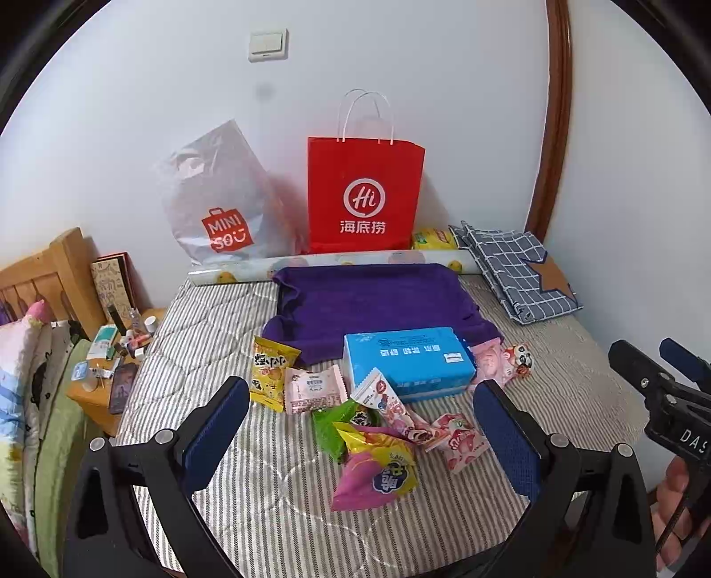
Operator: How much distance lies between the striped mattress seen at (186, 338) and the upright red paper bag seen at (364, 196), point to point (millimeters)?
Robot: 429 millimeters.
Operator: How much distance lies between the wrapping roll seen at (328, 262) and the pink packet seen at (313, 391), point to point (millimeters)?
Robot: 297 millimeters.
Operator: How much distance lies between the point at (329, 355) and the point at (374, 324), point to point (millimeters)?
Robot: 107 millimeters.
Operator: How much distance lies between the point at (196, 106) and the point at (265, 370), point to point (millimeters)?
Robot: 610 millimeters.
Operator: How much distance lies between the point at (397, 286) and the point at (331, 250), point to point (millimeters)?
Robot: 165 millimeters.
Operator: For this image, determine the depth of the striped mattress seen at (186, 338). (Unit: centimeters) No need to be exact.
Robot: 39 centimeters.
